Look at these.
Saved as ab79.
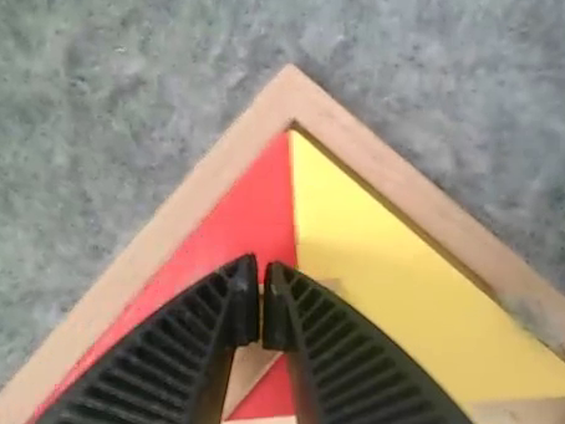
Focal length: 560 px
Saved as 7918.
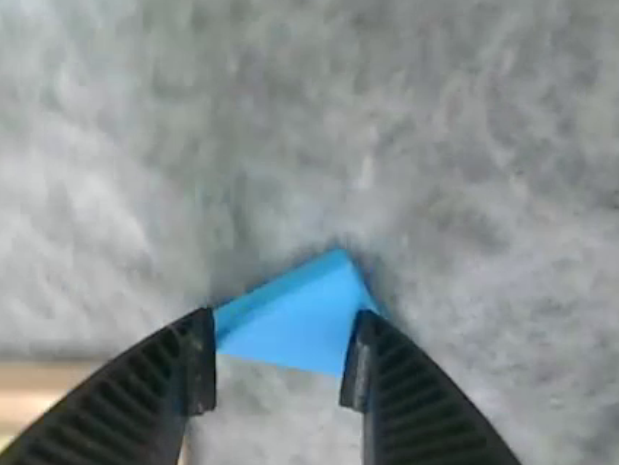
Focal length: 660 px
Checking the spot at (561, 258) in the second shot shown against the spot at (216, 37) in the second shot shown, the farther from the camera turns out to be the spot at (561, 258) in the second shot shown.
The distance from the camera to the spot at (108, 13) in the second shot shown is 0.099 meters.
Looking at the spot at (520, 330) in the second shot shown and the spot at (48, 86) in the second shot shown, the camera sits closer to the spot at (48, 86) in the second shot shown.
